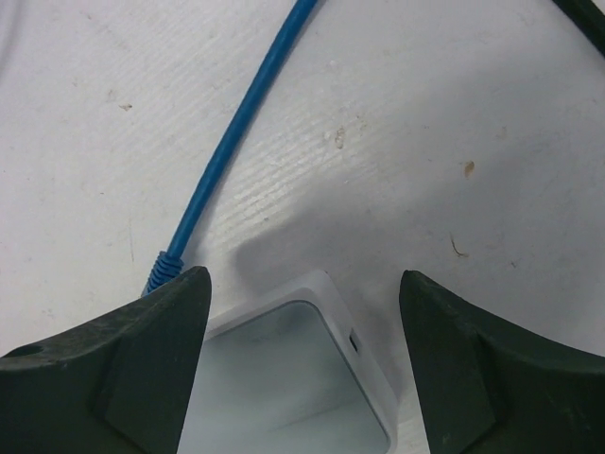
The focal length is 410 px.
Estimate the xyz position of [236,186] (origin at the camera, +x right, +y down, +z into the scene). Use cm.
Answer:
(-2.5, -1.6, 16.0)

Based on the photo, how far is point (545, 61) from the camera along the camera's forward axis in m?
0.13

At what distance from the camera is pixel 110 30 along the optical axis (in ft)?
0.53

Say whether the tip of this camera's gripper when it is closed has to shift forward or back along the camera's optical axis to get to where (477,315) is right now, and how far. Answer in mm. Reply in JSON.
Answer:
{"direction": "back", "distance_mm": 53}

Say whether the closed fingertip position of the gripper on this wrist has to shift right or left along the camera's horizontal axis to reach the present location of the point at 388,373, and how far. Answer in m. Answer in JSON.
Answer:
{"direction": "right", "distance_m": 0.033}

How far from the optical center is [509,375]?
2.71 inches

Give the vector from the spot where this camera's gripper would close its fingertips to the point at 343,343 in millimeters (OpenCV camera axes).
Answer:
(13, 21, -11)

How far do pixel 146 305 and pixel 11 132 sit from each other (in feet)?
0.43

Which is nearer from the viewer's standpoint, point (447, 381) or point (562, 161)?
point (447, 381)

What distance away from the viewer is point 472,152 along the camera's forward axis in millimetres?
138

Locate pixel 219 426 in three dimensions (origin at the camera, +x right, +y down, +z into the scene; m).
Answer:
(-0.031, 0.075, 0.156)

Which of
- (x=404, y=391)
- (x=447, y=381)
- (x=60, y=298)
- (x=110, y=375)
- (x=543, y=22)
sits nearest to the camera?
(x=110, y=375)

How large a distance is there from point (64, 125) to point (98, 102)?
0.02 m

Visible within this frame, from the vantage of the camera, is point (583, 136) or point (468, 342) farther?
point (583, 136)

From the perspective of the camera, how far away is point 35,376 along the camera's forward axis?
5.6 centimetres

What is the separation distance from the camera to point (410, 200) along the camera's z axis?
0.15 m

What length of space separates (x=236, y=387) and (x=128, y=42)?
138 millimetres

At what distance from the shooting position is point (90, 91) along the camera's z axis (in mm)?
167

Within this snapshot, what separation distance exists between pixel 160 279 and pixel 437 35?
0.14m

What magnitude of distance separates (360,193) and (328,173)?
14 millimetres

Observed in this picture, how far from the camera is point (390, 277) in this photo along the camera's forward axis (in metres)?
0.15

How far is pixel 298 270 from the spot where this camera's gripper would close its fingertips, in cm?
1.1

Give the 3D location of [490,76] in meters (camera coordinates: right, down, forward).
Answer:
(0.062, -0.050, 0.133)

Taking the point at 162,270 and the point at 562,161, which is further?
the point at 162,270

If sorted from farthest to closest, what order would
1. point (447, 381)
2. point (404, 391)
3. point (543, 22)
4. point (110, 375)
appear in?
point (404, 391) > point (543, 22) > point (447, 381) > point (110, 375)

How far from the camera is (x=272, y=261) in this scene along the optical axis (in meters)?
0.16
